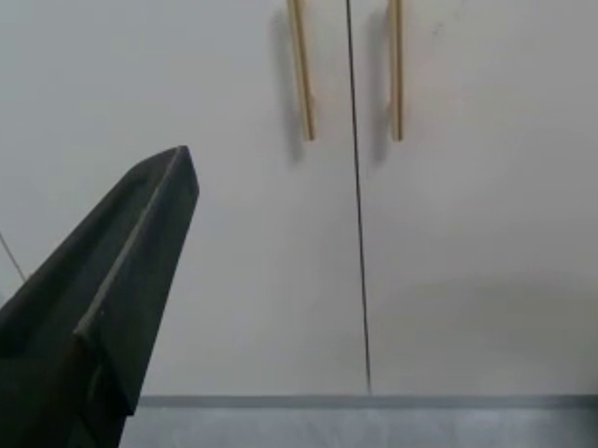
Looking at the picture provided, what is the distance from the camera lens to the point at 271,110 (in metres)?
0.573

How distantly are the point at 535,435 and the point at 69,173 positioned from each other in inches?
28.64

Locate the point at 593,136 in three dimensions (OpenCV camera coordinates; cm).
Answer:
(27.5, -8.1, 55.2)

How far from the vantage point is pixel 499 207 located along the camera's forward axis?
2.041 feet

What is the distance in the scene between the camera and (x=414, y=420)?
0.948 metres

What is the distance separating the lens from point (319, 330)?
781mm

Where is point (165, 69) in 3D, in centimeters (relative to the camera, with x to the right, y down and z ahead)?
(-11.5, -13.5, 55.8)

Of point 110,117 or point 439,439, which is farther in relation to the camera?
point 439,439

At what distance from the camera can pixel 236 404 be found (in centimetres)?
99.5

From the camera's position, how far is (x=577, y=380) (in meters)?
0.805

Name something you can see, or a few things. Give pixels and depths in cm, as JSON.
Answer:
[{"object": "cabinet doors", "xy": [345, 127], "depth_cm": 57.6}]

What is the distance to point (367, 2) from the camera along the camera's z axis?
0.493 metres

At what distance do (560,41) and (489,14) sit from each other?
6.7 cm

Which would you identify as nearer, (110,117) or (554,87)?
(554,87)

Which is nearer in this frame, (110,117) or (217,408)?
(110,117)

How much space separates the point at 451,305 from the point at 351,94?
0.306 meters

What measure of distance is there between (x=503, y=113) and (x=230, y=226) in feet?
0.998

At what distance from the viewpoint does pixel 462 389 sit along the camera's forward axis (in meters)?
0.841
